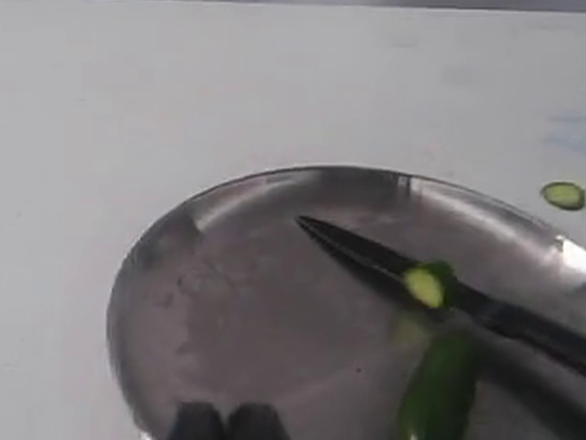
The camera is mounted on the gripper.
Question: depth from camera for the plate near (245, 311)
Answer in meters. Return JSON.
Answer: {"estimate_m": 0.425}

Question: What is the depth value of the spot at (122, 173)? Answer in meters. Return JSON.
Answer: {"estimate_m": 0.506}

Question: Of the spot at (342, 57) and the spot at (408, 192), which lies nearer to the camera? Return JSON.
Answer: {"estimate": "spot at (408, 192)"}

